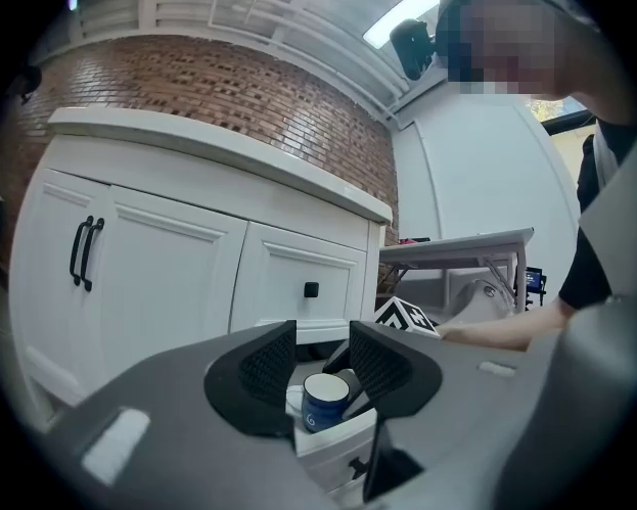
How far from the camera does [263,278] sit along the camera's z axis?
0.266m

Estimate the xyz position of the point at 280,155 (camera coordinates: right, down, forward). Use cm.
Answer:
(-7.2, -18.8, 25.8)

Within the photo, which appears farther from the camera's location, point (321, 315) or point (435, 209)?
point (435, 209)

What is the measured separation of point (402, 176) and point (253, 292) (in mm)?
1714

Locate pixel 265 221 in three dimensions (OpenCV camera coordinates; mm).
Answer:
(-100, -63, 277)

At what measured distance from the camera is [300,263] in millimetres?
304

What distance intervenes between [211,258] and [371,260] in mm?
366

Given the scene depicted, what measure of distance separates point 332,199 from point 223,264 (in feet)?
0.848

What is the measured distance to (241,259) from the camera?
0.250m

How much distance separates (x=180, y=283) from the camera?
19.9 centimetres

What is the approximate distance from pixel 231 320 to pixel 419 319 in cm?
29.5

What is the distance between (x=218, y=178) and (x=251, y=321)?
0.266 m

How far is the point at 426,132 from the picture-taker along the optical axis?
3.703 ft

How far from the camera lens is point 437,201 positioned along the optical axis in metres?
1.027

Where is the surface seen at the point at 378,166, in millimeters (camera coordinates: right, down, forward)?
(575, -851, 1291)

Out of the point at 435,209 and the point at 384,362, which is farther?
the point at 435,209

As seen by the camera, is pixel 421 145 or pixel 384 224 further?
pixel 421 145

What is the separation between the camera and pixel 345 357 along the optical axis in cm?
25.9

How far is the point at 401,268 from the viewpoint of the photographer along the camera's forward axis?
37.08 inches

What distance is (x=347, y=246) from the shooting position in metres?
0.366

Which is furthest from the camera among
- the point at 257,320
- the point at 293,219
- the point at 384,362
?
the point at 293,219

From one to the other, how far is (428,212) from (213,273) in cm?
144.1

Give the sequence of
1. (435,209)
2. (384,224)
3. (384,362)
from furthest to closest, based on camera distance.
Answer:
(435,209) → (384,224) → (384,362)
